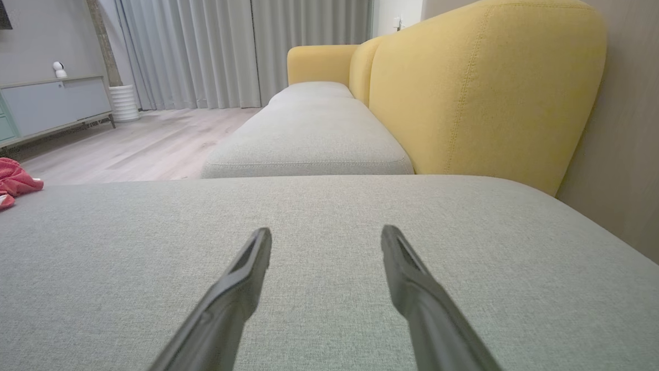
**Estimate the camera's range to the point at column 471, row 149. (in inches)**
23.8 inches

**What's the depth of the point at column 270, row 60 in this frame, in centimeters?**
362.2 centimeters

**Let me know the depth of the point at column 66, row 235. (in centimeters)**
29.9 centimeters

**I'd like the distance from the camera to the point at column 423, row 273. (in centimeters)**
7.9 centimeters

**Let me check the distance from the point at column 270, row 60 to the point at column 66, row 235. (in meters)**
3.735 meters

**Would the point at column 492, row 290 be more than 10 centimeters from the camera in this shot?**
yep

